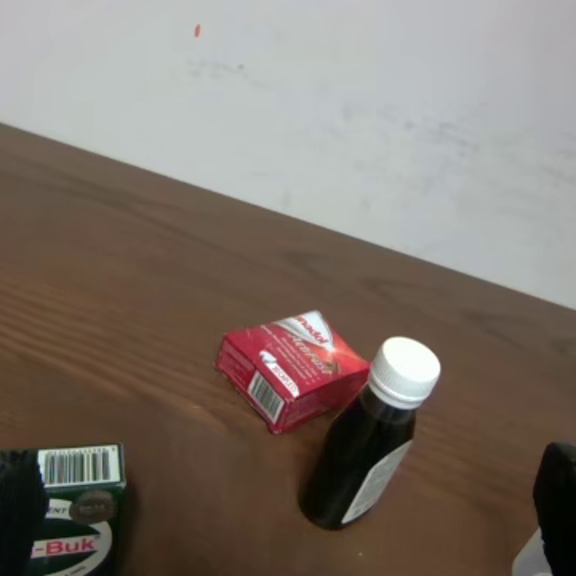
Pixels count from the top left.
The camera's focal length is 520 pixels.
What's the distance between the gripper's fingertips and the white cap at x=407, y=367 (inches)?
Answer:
6 inches
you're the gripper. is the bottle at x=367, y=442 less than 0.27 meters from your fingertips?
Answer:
Yes
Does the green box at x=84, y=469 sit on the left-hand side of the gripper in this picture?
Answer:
Yes
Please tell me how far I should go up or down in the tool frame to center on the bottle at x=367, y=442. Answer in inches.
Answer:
Down 4 inches
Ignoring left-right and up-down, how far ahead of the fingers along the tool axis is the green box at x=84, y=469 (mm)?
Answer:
83 millimeters
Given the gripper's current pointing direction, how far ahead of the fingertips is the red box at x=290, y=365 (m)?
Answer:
0.21 meters
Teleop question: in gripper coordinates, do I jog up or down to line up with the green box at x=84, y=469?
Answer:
Down
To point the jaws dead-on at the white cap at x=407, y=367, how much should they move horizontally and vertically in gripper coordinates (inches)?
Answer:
Right 2 inches, down 3 inches
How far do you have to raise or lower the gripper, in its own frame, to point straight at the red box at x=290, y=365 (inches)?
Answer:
Down 5 inches
